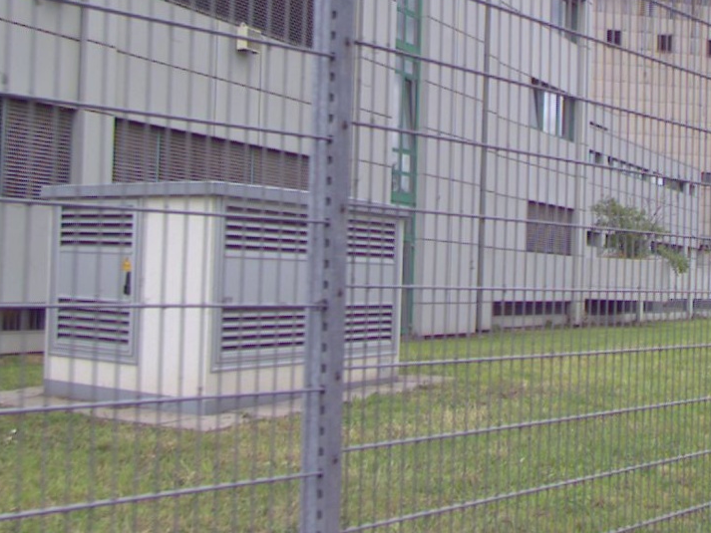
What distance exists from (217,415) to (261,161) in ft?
47.6

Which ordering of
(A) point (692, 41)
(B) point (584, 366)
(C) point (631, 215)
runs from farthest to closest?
(B) point (584, 366) > (A) point (692, 41) > (C) point (631, 215)

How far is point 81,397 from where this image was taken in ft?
29.0

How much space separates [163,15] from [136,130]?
17.2 metres

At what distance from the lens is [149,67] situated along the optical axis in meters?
18.9

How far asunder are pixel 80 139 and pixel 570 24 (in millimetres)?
15514

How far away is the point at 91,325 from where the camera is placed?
8767 millimetres

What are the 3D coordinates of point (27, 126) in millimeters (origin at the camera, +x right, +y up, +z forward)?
(-5477, 2276, 16974)

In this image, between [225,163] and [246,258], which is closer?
[246,258]

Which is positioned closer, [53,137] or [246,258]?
[246,258]

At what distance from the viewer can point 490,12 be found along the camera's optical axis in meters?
2.78

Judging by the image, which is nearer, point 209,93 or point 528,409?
point 528,409

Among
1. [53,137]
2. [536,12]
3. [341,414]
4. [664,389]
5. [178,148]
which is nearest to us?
[536,12]

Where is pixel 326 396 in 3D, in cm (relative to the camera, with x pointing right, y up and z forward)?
(-25, -111, 879)

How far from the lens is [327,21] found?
247 centimetres

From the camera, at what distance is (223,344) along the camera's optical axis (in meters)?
8.09

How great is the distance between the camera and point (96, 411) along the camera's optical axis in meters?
7.98

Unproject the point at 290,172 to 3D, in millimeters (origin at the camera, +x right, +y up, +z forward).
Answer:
(-1444, 2046, 22602)

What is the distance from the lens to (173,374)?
813cm

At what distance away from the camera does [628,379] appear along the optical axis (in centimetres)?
1009

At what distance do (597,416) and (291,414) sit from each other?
8.08ft

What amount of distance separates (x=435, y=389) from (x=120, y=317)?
291cm

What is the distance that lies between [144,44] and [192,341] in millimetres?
12026
